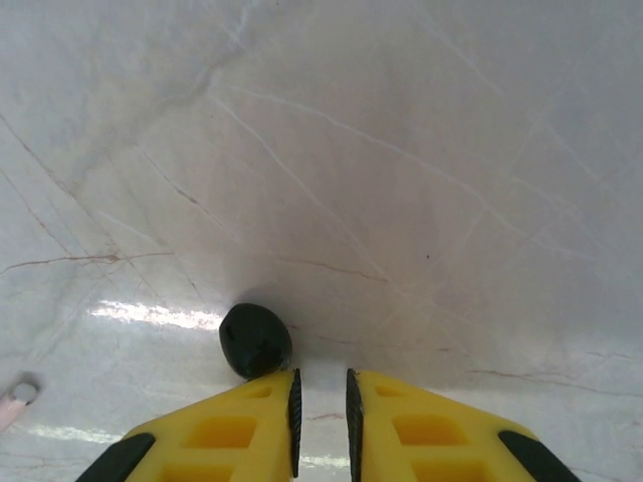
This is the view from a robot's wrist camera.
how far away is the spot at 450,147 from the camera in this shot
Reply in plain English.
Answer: Roughly 3.1 inches from the viewpoint.
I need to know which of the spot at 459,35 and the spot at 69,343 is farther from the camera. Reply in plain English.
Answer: The spot at 69,343 is further away.
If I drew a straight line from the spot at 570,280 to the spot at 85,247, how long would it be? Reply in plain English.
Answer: roughly 4.3 inches
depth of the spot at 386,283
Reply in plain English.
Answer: About 3.5 inches from the camera.
